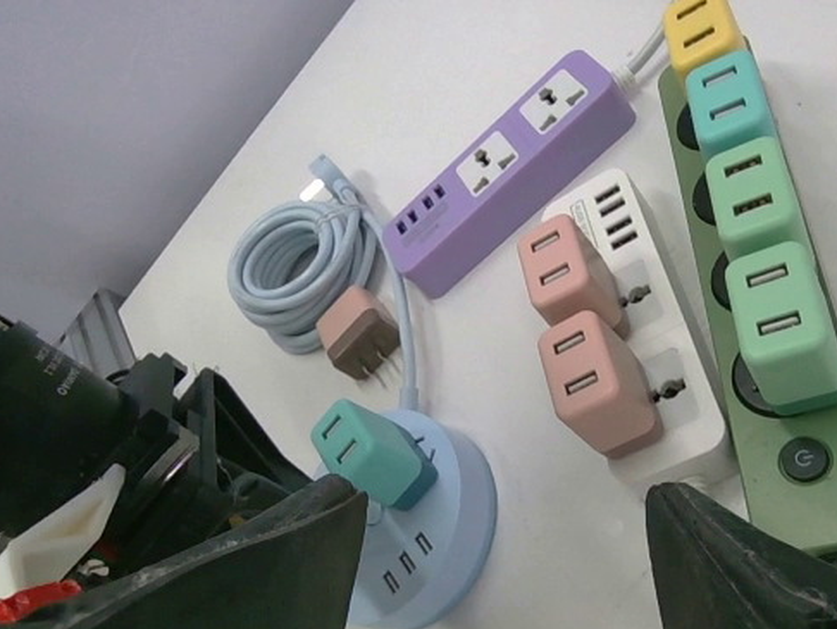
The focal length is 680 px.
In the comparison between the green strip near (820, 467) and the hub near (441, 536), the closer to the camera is the green strip.
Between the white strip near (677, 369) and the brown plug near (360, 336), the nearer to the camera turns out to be the white strip.
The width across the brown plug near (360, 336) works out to 0.046 metres.
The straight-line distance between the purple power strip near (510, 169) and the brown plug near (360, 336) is 0.127 metres.
